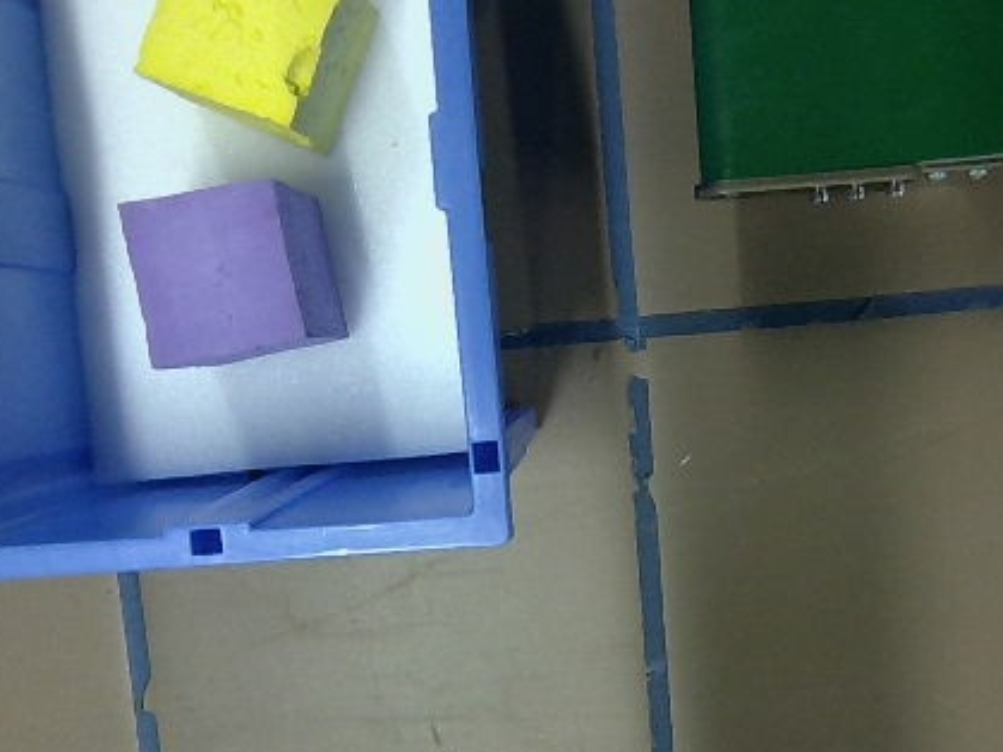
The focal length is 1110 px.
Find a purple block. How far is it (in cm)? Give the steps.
Position in the image: (233, 267)
Opposite edges: (141, 290), (325, 250)
Span in the image = sqrt((325 - 141)^2 + (290 - 250)^2) = 188 px
Real span ≈ 7.2 cm
Depth = focal length * real span / span in the image = 1110 * 7.2 / 188 = 42.5 cm
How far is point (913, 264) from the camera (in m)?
0.48
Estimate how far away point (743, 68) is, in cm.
41.2
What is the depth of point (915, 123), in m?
0.41
